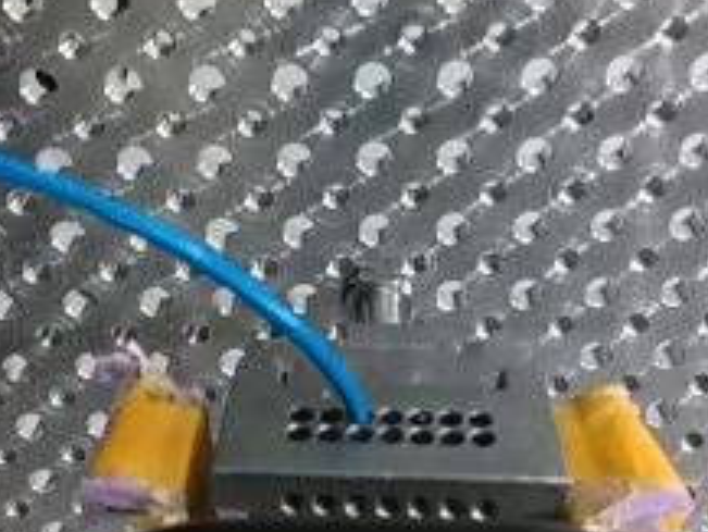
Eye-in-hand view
From where the picture was taken, the grey connector block seen at [396, 445] is about 0.129 metres away.
Pixel [89, 89] is at a depth of 0.238 metres.
The distance from the camera to pixel [389, 96] comes out to 0.239 metres.
Looking through the camera, pixel [259, 135] is about 0.243 metres away.
Measured in 3D, the distance from the grey connector block seen at [396, 445] to pixel [429, 1] is 0.131 metres.
Pixel [520, 125] appears at a camera distance of 0.241 metres.
